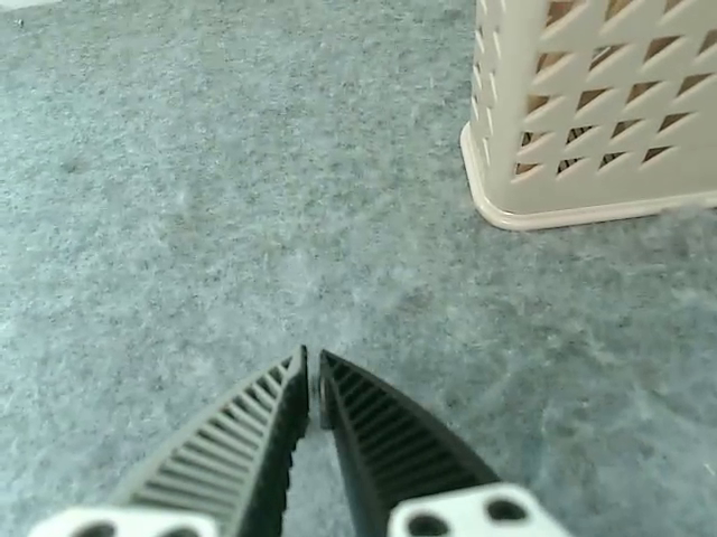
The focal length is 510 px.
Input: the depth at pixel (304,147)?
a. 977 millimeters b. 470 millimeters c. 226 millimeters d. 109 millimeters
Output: c
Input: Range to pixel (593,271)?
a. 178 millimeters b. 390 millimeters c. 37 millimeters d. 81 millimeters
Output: a
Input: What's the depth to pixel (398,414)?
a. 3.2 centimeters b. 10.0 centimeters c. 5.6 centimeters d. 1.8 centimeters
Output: b
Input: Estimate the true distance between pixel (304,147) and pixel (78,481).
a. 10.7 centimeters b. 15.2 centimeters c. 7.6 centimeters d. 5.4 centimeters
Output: b
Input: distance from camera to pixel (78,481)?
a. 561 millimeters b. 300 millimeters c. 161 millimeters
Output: c
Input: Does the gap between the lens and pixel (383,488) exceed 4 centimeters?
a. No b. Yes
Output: b
